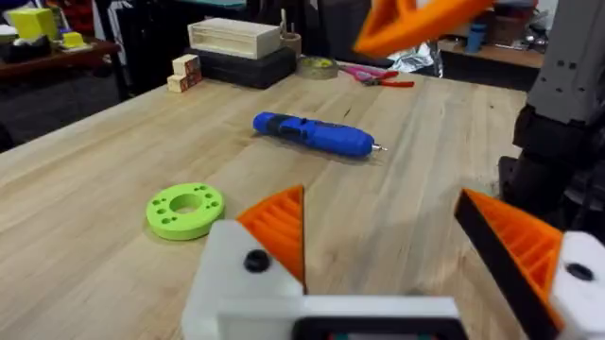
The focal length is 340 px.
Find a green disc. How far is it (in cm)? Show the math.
Location: (185, 207)
Edges: (146, 211), (222, 211)
Apparent size = 222 − 146 = 76 px
Actual size ≈ 8.6 cm
Depth = focal length × actual size ÷ apparent size = 340 × 8.6 ÷ 76 = 38.5 cm
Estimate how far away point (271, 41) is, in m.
0.79
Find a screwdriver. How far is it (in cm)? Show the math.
Location: (337, 138)
Edges: (253, 120), (386, 149)
Apparent size = √((386 − 253)² + (149 − 120)²) = 136 px
Actual size ≈ 22.9 cm
Depth = focal length × actual size ÷ apparent size = 340 × 22.9 ÷ 136 = 57.2 cm
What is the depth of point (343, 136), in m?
0.53
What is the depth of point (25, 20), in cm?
126.2
